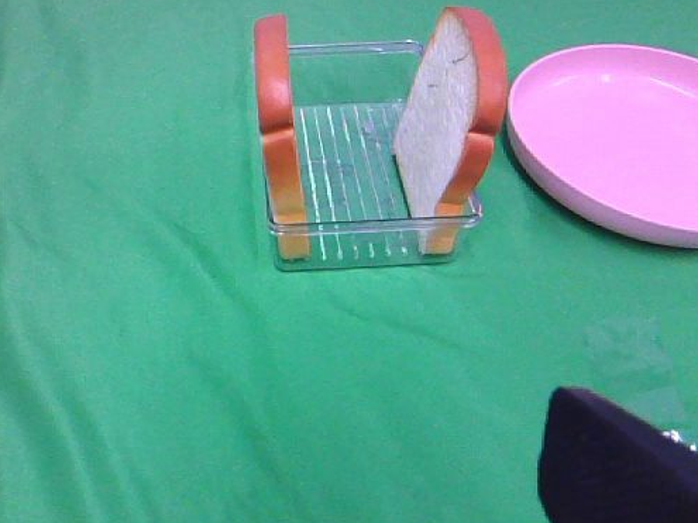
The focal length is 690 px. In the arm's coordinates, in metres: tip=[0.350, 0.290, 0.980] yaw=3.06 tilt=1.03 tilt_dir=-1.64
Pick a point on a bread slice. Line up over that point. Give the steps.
Bread slice: pixel (453, 116)
Going straight down, the gripper lands: below the image
Offset right in the image ≈ 0.116 m
Offset up in the image ≈ 0.276 m
Image right, in the arm's axes = (cos(yaw), sin(yaw)) = (cos(3.06), sin(3.06)) = (-0.997, 0.082)
Image up, in the arm's axes = (-sin(yaw), cos(yaw)) = (-0.082, -0.997)
Move = offset right × image right + offset up × image up = 0.116 × (-0.997, 0.082) + 0.276 × (-0.082, -0.997) = (-0.138, -0.266) m
Target = tip + move = (0.350, 0.290) + (-0.138, -0.266) = (0.212, 0.024) m
Distance to move = √((-0.138)² + (-0.266)²) = 0.300 m
Lined up before moving (within 0.02 m)? 0.300 ≥ 0.02, so no
